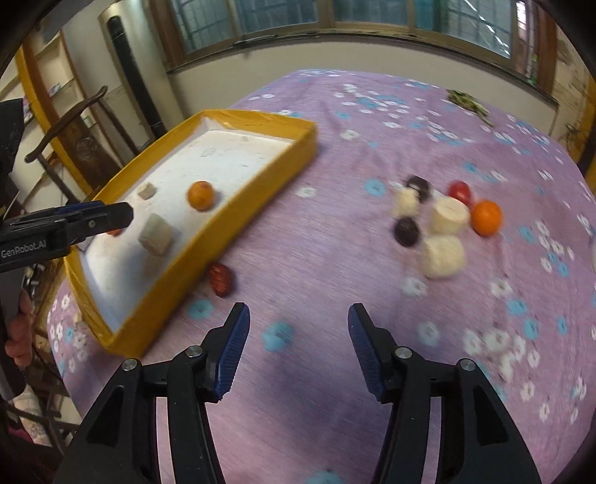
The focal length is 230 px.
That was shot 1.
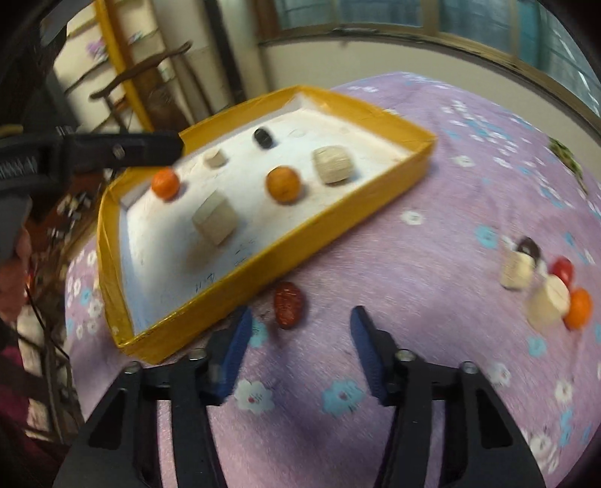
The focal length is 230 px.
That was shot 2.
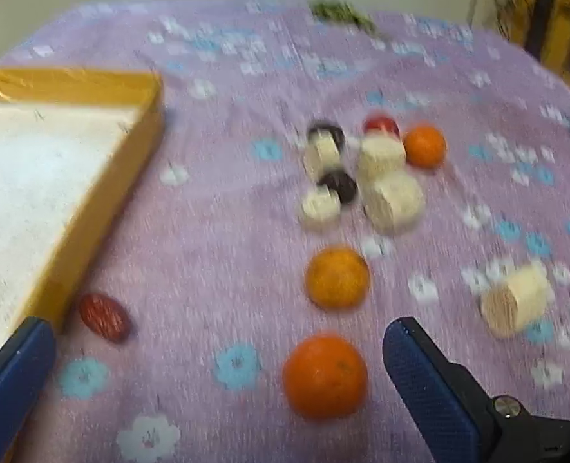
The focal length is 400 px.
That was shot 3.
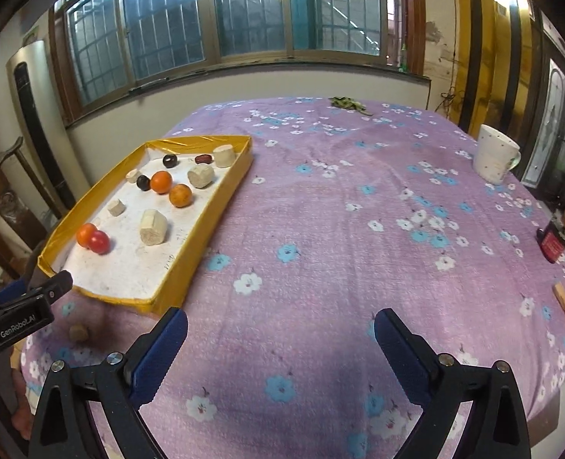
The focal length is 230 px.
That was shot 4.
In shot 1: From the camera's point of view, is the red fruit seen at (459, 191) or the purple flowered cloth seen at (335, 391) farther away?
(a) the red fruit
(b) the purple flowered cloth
(a) the red fruit
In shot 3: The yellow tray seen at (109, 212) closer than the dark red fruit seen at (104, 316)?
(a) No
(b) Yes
(a) No
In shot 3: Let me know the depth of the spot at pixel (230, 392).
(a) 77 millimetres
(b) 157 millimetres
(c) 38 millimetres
(b) 157 millimetres
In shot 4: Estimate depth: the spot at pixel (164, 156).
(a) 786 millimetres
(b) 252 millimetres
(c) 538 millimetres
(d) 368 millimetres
(d) 368 millimetres
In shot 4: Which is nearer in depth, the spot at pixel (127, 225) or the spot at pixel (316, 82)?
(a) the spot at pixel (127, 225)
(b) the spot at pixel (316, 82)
(a) the spot at pixel (127, 225)
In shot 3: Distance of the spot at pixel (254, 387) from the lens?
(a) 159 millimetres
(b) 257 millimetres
(a) 159 millimetres
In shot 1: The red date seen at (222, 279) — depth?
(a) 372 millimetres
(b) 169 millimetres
(b) 169 millimetres
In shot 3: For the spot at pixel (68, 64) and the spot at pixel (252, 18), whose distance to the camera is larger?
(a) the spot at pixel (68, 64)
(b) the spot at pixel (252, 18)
(b) the spot at pixel (252, 18)
